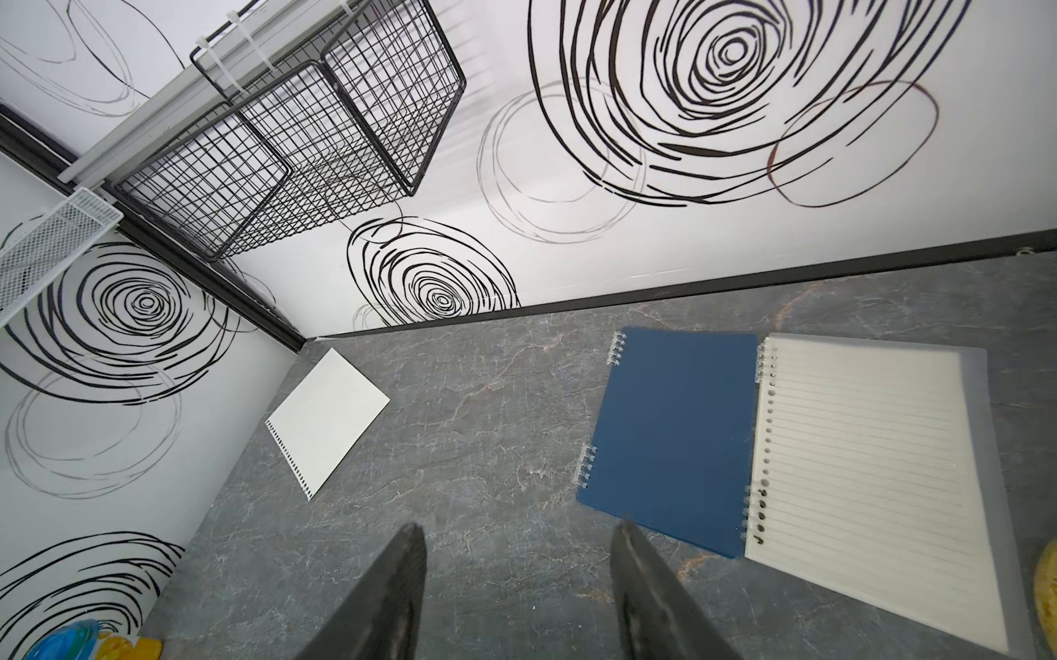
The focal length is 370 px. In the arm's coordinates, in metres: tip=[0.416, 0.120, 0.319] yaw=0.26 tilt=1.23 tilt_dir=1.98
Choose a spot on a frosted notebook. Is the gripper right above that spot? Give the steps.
Frosted notebook: pixel (870, 475)
Going straight down, the gripper lands at: (661, 643)
Offset right in the picture: about 0.192 m
Offset up in the picture: about 0.098 m
Picture right, in the arm's axes = (cos(yaw), sin(yaw)) = (cos(0.26), sin(0.26)) = (0.966, 0.257)
Picture up, in the arm's axes = (-sin(yaw), cos(yaw)) = (-0.257, 0.966)
Move = offset right * picture right + offset up * picture up = 0.192 * (0.966, 0.257) + 0.098 * (-0.257, 0.966) = (0.160, 0.144) m
New position = tip + move = (0.416, 0.120) + (0.160, 0.144) = (0.576, 0.264) m
Length of the move = sqrt(0.160^2 + 0.144^2) = 0.215 m
Lined up (within 0.02 m)? 0.215 >= 0.02, so no
